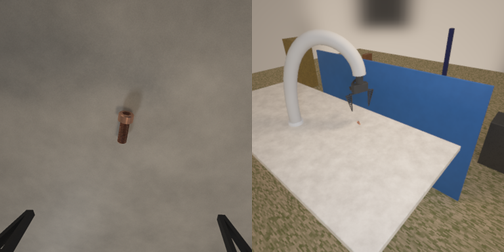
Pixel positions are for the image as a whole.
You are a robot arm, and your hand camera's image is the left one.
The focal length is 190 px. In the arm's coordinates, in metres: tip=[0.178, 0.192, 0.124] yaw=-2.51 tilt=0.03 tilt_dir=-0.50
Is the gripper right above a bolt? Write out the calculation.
Bolt: pixel (124, 125)
Where the gripper would land: (138, 132)
Error right in the picture ≈ -0.013 m
Error up in the picture ≈ 0.013 m
Picture right, in the arm's axes = (cos(yaw), sin(yaw)) = (cos(-2.51), sin(-2.51)) = (-0.807, -0.590)
Picture up, in the arm's axes = (-sin(yaw), cos(yaw)) = (0.590, -0.807)
Move = error right × picture right + error up × picture up = -0.013 × (-0.807, -0.590) + 0.013 × (0.590, -0.807) = (0.018, -0.003) m
New position = tip + move = (0.178, 0.192) + (0.018, -0.003) = (0.196, 0.189) m
Distance to move = √(0.018² + (-0.003)²) = 0.018 m
Lined up (within 0.02 m)? 0.018 < 0.02, so yes
